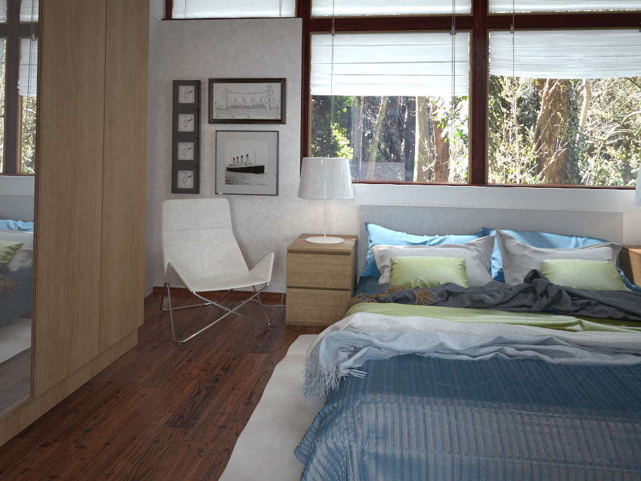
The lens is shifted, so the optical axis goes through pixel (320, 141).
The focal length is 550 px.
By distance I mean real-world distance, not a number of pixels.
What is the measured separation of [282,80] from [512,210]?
1.97m

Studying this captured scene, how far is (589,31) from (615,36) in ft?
0.62

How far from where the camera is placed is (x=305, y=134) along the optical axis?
4373mm

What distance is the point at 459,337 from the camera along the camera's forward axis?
2.36 meters

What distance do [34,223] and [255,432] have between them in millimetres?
1183

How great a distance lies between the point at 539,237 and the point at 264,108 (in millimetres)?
2213

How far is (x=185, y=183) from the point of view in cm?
433

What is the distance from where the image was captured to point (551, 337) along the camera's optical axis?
230cm

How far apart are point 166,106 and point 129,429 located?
8.67 feet

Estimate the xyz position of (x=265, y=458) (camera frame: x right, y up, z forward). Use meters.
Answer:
(-0.20, -1.17, 2.01)

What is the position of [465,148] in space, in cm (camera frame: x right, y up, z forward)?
(112, -6, 421)

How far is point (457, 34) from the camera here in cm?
421

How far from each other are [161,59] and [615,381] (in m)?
3.70

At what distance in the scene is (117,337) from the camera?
8.60ft

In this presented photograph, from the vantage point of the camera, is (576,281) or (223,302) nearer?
(576,281)

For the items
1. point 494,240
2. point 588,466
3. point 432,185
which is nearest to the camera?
point 588,466

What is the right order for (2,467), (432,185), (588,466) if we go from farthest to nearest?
(432,185) → (2,467) → (588,466)

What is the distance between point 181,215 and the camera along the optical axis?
380cm

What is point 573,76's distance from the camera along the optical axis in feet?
13.4

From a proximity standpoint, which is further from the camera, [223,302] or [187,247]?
[223,302]

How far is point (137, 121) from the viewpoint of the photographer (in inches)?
110

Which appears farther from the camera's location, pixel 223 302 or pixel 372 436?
pixel 223 302

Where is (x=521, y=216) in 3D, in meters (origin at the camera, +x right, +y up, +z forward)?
(1.47, -0.55, 3.98)
